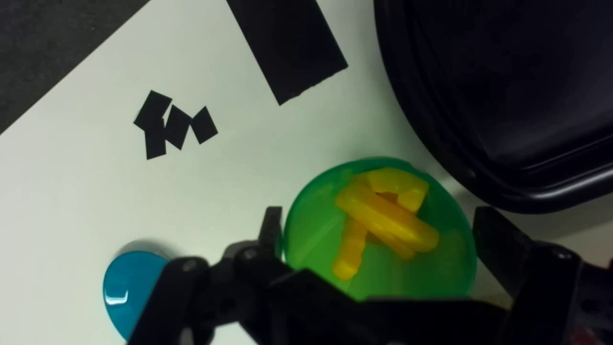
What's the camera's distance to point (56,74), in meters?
Approximately 1.200 meters.
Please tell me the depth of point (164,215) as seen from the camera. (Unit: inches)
It's 10.6 inches away.
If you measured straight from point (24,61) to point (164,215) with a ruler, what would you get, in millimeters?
About 1367 millimeters.
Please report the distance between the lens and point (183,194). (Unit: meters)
0.261 meters, roughly.
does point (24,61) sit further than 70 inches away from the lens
no
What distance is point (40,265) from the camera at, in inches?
It's 12.9 inches away.
